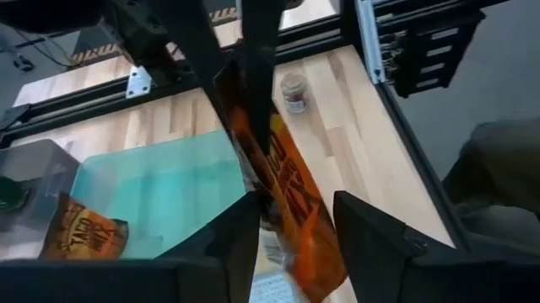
Is the orange-brown taco seasoning packet at column 87, row 236 less than 57 cm away from the gripper tips or not?
Answer: Yep
